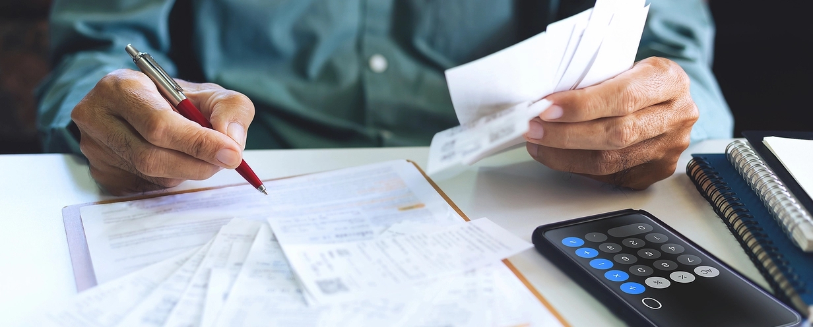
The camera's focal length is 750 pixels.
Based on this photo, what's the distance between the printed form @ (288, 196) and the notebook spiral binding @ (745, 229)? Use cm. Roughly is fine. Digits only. 26
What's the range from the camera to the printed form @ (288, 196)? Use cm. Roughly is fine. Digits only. 45
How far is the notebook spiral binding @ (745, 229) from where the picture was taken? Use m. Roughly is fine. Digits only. 0.40
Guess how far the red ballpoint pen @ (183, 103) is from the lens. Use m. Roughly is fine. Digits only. 0.44
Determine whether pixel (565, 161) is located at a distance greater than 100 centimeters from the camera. No.
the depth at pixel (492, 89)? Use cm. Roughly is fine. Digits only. 40
